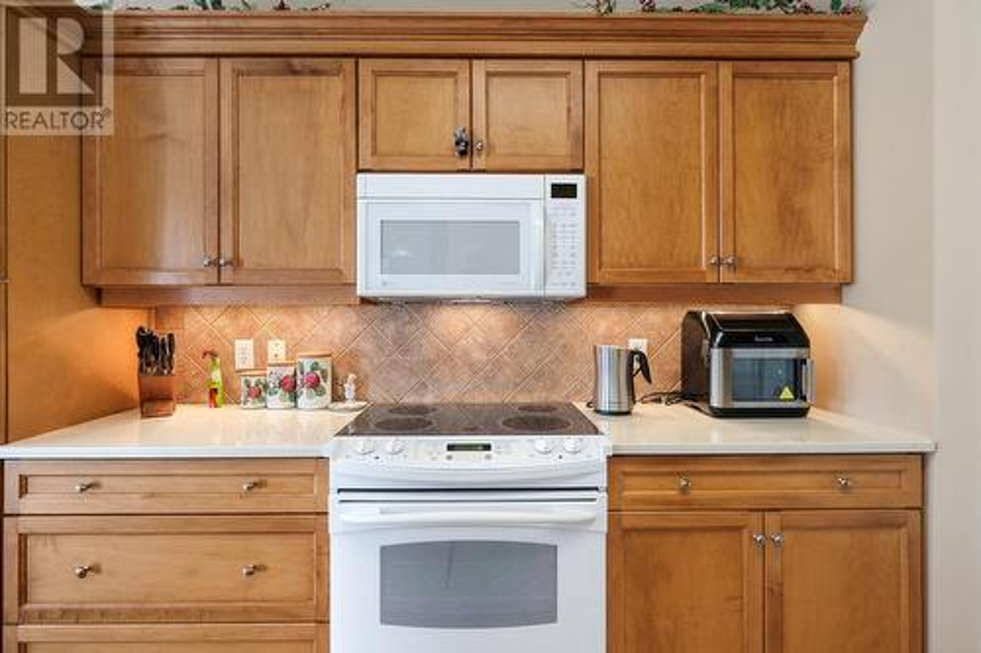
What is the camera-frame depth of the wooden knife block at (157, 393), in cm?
203.3
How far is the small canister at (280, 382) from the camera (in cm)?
220.3
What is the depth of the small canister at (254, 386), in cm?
221.5
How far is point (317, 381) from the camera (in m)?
2.189
